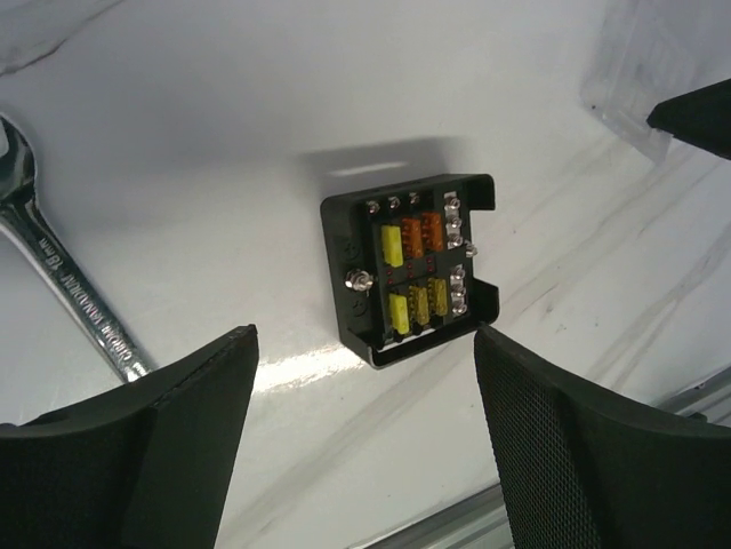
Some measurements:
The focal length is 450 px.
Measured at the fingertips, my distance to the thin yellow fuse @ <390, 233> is 7.4 cm.
